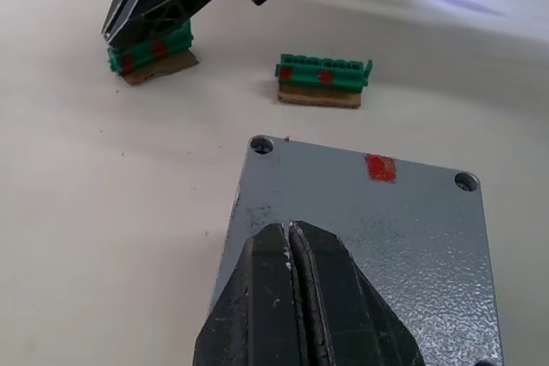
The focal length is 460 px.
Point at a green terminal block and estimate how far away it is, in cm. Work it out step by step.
Position in the image: (297, 69)
Endpoints: (277, 69), (368, 77)
Size in pixels = sqrt((368 - 277)^2 + (77 - 69)^2) = 91 px
True size ≈ 4.6 cm
Distance from the camera = focal length * true size / size in pixels = 460 * 4.6 / 91 = 23.3 cm
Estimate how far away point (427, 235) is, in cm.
13.0
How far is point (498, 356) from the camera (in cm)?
11.6
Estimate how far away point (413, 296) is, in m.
0.117
